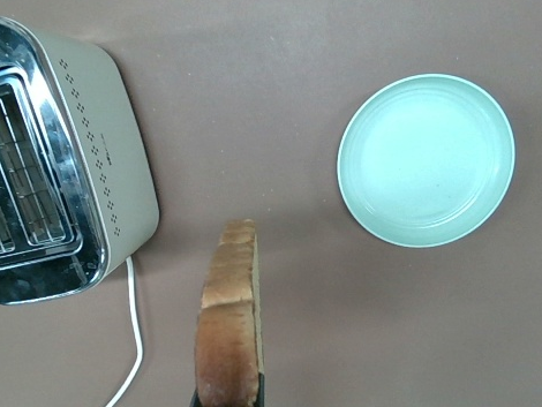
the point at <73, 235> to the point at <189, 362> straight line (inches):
12.1
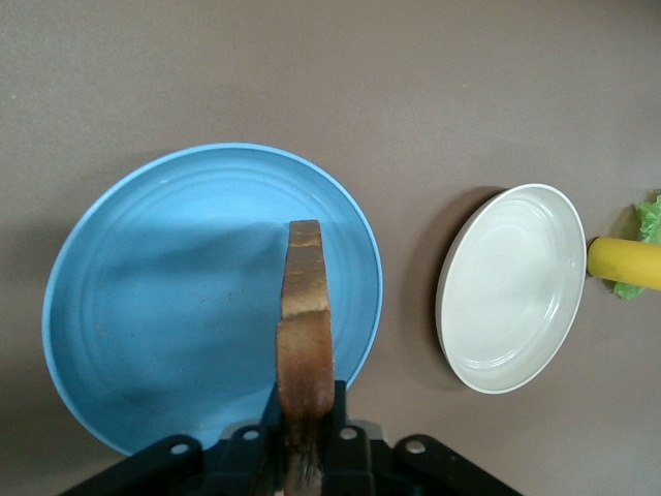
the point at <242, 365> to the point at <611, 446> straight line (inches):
23.6
